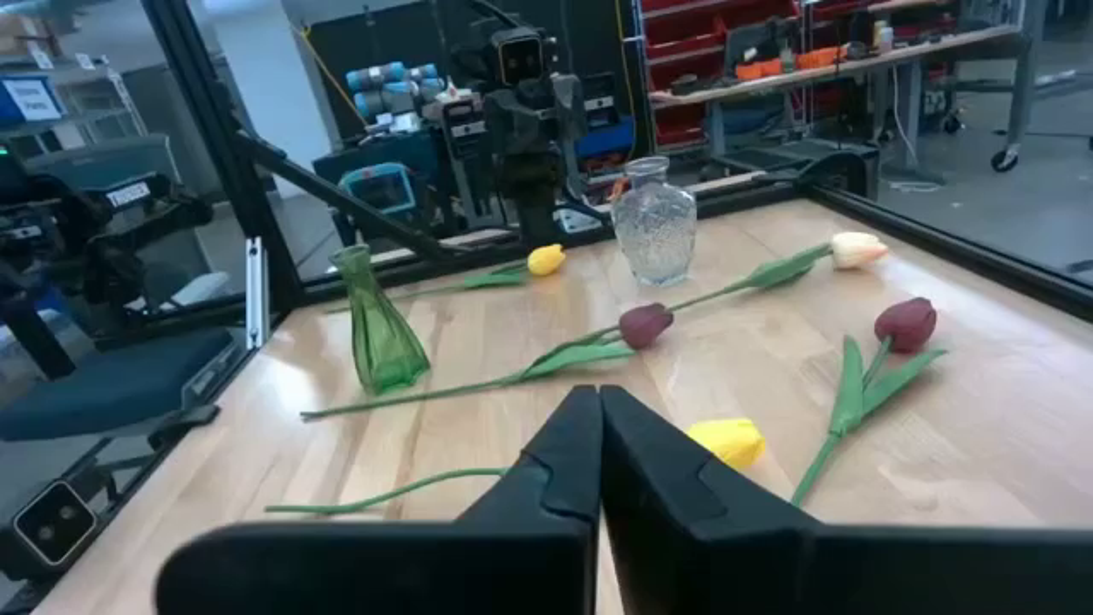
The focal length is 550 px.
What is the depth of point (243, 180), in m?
0.691
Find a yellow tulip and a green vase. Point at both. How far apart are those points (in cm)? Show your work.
Yellow tulip: at (730, 436), depth ~ 30.7 cm
Green vase: at (388, 356), depth ~ 49.8 cm
Difference across the image ~ 24.8 cm
Depth difference = 49.8 - 30.7 = 19.1 cm
Total distance = sqrt(difference across the image**2 + depth difference**2) = sqrt(24.8**2 + 19.1**2) = 31.3 cm
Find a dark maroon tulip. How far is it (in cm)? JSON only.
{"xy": [909, 318], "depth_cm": 38.8}
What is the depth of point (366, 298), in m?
0.480
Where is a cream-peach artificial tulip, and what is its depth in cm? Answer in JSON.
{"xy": [859, 248], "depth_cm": 51.6}
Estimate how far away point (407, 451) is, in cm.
41.2
